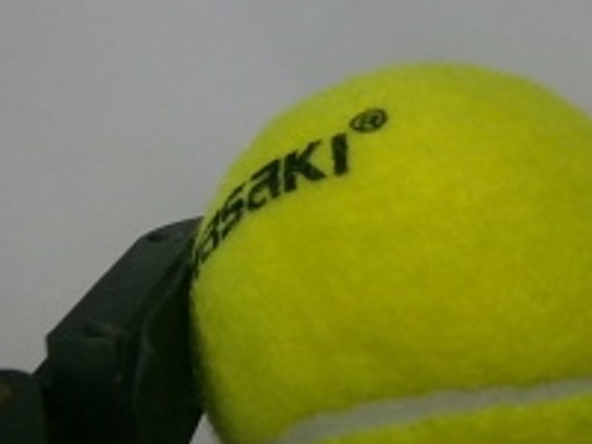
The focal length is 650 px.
### Who's closer to the camera, the spot at pixel (560, 208) or the spot at pixel (111, 128)?
The spot at pixel (560, 208)

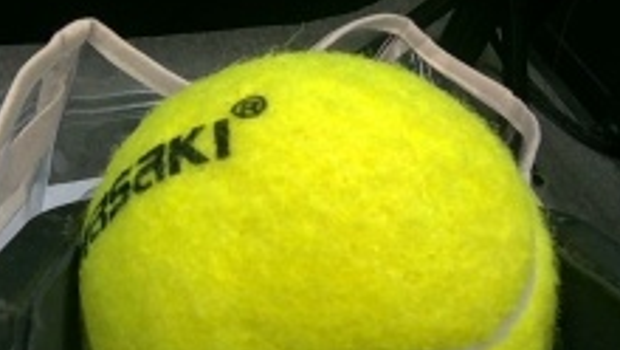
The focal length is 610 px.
### Who's closer to the camera, the spot at pixel (353, 131) or the spot at pixel (9, 201)?
The spot at pixel (353, 131)

